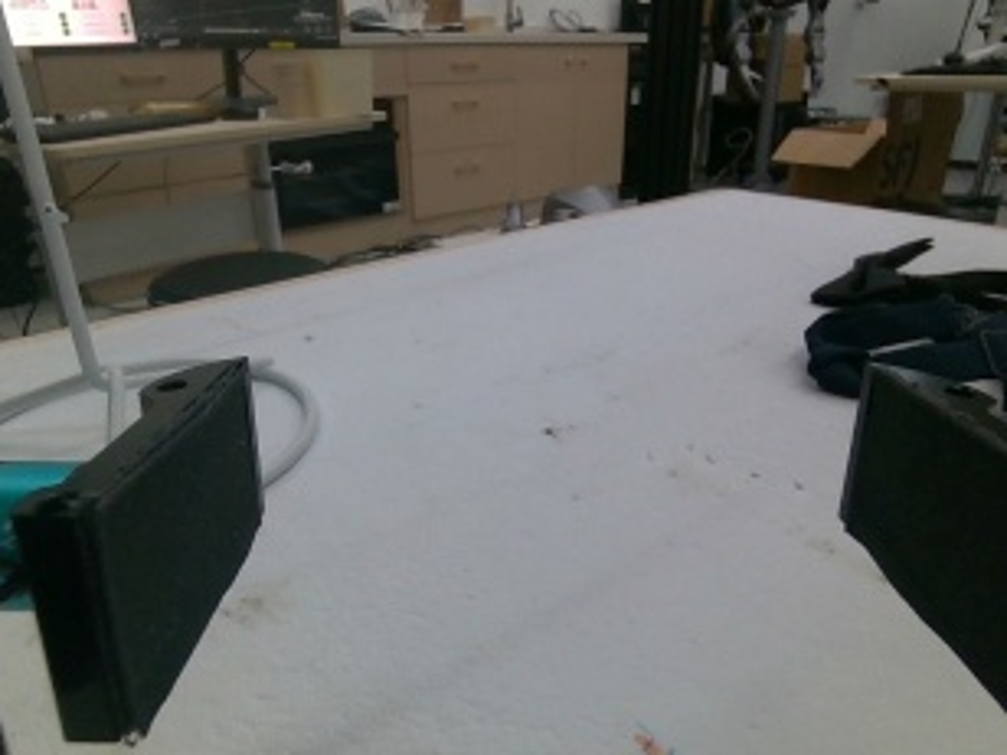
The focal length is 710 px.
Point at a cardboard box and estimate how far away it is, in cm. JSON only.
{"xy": [871, 161], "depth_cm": 214.5}
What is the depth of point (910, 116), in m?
2.157
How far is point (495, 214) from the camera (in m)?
3.381
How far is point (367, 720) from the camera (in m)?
0.158
